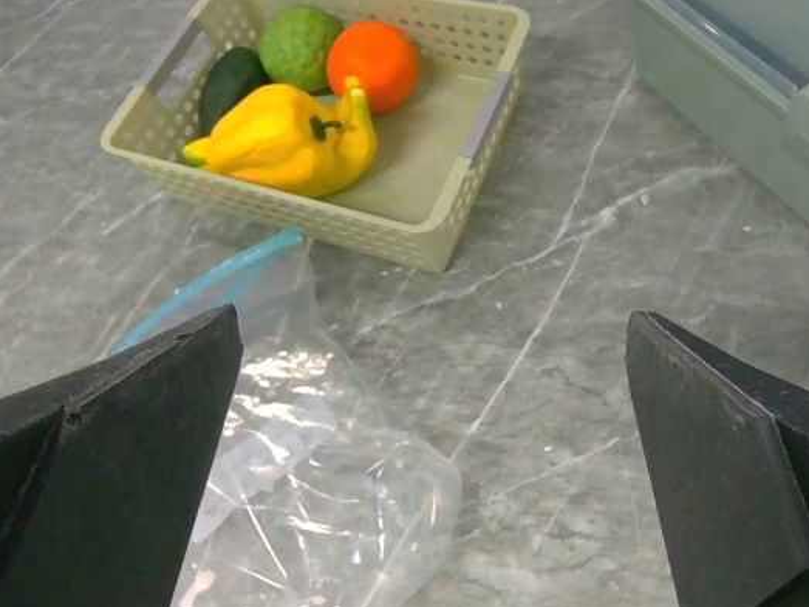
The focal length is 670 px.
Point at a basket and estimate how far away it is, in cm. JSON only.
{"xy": [365, 222], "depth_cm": 45.3}
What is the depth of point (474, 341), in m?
0.48
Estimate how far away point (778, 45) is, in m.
0.41
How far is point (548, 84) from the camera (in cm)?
58.9
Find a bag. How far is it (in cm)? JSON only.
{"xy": [328, 508], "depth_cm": 44.3}
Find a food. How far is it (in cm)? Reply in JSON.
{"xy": [293, 144], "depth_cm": 47.7}
